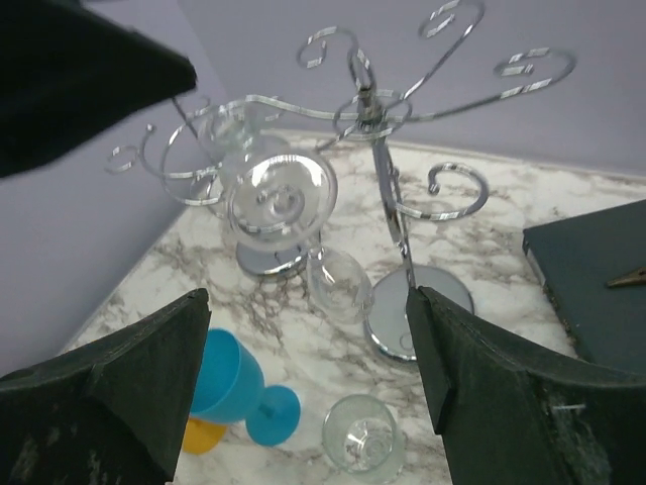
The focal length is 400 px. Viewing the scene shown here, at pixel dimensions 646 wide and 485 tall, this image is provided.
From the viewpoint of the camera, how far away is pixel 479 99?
60.7cm

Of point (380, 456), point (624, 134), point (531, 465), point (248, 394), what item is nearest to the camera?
point (531, 465)

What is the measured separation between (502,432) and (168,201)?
33.59 inches

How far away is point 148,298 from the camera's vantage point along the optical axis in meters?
0.694

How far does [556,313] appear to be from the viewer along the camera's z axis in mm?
472

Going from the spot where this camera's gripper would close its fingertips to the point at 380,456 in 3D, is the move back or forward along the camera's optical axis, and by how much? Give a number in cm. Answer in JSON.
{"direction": "forward", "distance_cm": 28.7}

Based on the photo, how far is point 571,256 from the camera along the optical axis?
0.469 m

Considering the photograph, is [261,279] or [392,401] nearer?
[392,401]

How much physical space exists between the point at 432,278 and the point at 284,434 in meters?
0.276

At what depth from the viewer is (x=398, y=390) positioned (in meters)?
0.477

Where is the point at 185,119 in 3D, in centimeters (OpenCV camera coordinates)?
(-29.0, -25.9, 81.1)

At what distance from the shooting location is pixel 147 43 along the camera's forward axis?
14.6 cm

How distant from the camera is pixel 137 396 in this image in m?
0.093

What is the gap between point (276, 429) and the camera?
0.486 meters

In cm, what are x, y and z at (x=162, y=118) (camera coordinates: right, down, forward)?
(-32.5, -25.1, 77.8)

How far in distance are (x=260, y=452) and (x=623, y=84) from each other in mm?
641

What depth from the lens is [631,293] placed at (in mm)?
423

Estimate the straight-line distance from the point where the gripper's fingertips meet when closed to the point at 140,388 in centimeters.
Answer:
6.8

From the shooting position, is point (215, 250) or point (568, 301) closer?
point (568, 301)

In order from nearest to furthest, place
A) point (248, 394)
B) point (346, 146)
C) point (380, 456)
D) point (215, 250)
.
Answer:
1. point (248, 394)
2. point (380, 456)
3. point (215, 250)
4. point (346, 146)

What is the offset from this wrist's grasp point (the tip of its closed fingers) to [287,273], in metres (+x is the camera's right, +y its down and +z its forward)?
(-0.056, 0.025, 0.481)

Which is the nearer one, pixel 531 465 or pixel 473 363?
pixel 531 465

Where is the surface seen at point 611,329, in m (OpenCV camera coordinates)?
(0.298, 0.088, 0.408)

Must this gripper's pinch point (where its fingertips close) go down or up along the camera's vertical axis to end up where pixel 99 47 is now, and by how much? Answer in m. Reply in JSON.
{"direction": "up", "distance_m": 0.088}

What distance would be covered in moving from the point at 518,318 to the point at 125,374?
0.493m

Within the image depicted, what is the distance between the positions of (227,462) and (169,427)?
1.440 ft

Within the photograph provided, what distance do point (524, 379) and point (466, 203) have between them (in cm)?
58.7
